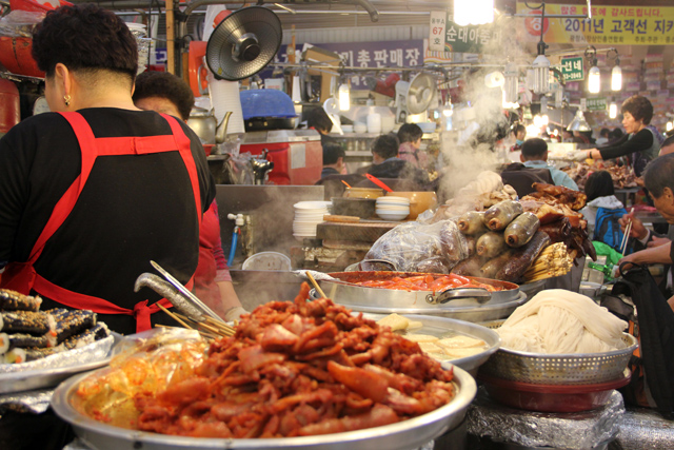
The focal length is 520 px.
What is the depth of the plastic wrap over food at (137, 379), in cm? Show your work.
Edges: (94, 419), (187, 329)
Real size ~ 25.1 cm
Size in the image = sqrt((187 - 94)**2 + (419 - 329)**2) = 129 px
Depth = focal length * real size / size in the image = 520 * 25.1 / 129 = 101.2 cm
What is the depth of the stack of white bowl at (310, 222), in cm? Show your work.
Edges: (312, 200), (312, 238)
Real size ~ 28.7 cm
Size in the image = 238 - 200 = 38 px
Depth = focal length * real size / size in the image = 520 * 28.7 / 38 = 392.7 cm
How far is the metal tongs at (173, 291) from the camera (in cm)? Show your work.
Edges: (150, 262), (223, 321)
Real size ~ 23.2 cm
Size in the image = sqrt((223 - 150)**2 + (321 - 262)**2) = 94 px
Depth = focal length * real size / size in the image = 520 * 23.2 / 94 = 128.3 cm
